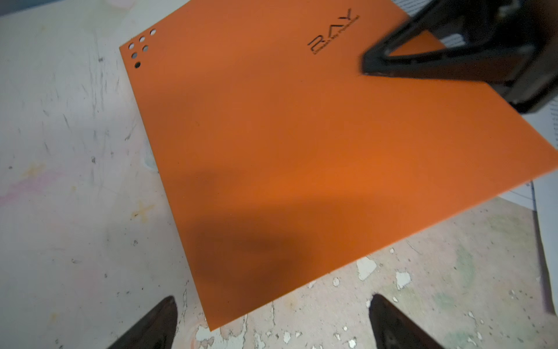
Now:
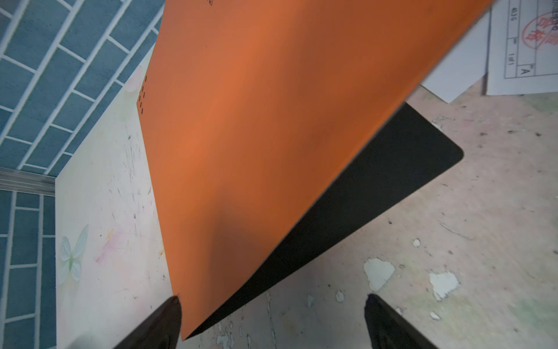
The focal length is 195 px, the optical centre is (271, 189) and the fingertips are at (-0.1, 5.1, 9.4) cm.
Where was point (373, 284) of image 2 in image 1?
[361, 275]
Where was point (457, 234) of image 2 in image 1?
[414, 249]
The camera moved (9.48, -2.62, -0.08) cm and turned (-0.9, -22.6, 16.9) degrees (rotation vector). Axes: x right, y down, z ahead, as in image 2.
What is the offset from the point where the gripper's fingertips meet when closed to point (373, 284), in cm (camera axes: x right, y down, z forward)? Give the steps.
In image 1: (361, 275)
Lens distortion: small
Corrected for the turn = (361, 275) rotated by (0.9, 22.6, -16.9) degrees = (514, 248)
Shift in x = 514 − 373 = 141 px
Pixels from centre = 514 − 271 = 243 px
Depth = (focal length × move right − pixels from centre × move ahead) ÷ shift = (195 × 9.48 − 243 × (-0.08)) ÷ 141 = (1848.6 − (-19.44)) ÷ 141 = 1868.04 ÷ 141 = 13.2 cm
Right of the camera ≈ 6.9 cm
Down from the camera ≈ 6.0 cm
From the fingertips = (right, down, depth) − fingertips = (6.9, 6.0, 13.2) − (-0.1, 5.1, 9.4) = (7.0, 0.9, 3.8) cm
Between the fingers? no
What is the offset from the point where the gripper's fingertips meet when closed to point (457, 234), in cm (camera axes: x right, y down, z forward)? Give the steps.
In image 1: (414, 249)
Lens distortion: small
Corrected for the turn = (414, 249) rotated by (0.9, 22.6, -16.9) degrees = (614, 194)
Shift in x = 614 − 457 = 157 px
Pixels from centre = 614 − 271 = 343 px
Depth = (focal length × move right − pixels from centre × move ahead) ÷ shift = (195 × 9.48 − 343 × (-0.08)) ÷ 157 = (1848.6 − (-27.44)) ÷ 157 = 1876.04 ÷ 157 = 11.9 cm
Right of the camera ≈ 11.4 cm
Down from the camera ≈ 2.6 cm
From the fingertips = (right, down, depth) − fingertips = (11.4, 2.6, 11.9) − (-0.1, 5.1, 9.4) = (11.5, -2.5, 2.5) cm
Between the fingers? no
